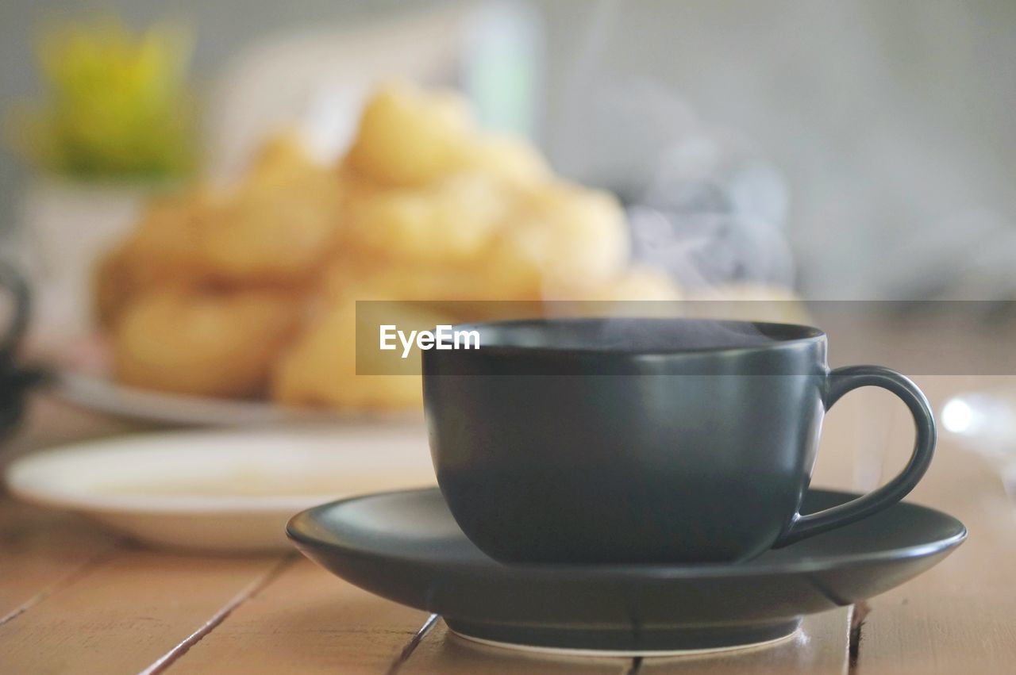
The camera's distance to the fried dough pastry at (203, 341) comes out to 77.1 cm.
The camera depth at the dark gray saucer at (617, 595) is 36.8 cm.
The estimated depth of the dark gray coffee cup at (642, 436) from the camera is 39.0 cm.
As the crow flies, the dark gray saucer at (617, 595) to the fried dough pastry at (203, 341) is 43.2 cm.
Along the camera's viewing axis, pixel (233, 388) is 79.0 cm out.
The estimated depth of the white plate at (220, 481) from the camera is 57.3 cm.
The camera's distance to pixel (762, 371) comes out to 39.3 cm.
The camera's distance to pixel (704, 443) comes out to 39.1 cm.
